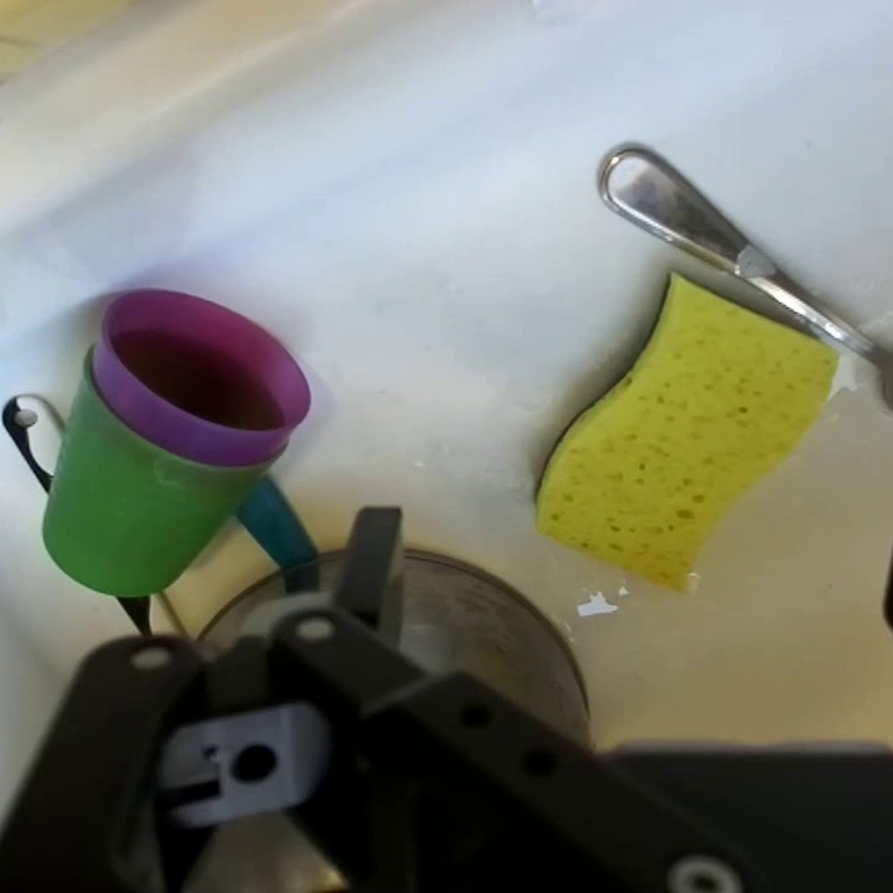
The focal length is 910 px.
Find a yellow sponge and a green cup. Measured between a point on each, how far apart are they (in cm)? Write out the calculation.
Yellow sponge: pixel (705, 417), depth ≈ 35.1 cm
Green cup: pixel (143, 504), depth ≈ 32.0 cm
Difference in the image plane ≈ 20.8 cm
Depth difference = 35.1 − 32.0 = 3.1 cm
Distance = √(difference in the image plane² + depth difference²) = √(20.8² + 3.1²) = 21.0 cm
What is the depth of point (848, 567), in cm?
39.2
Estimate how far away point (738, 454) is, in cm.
35.8
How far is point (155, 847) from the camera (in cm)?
8.6
